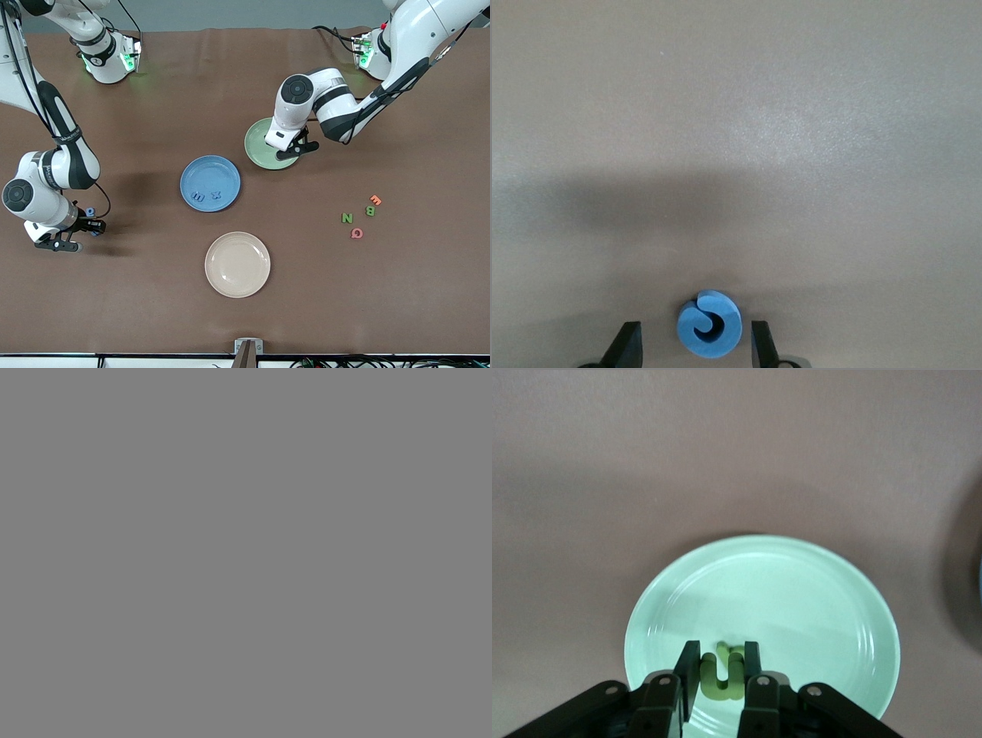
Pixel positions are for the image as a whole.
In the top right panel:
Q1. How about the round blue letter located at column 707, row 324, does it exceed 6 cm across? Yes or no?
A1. no

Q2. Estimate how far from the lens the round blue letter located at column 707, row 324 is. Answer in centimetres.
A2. 16.8 cm

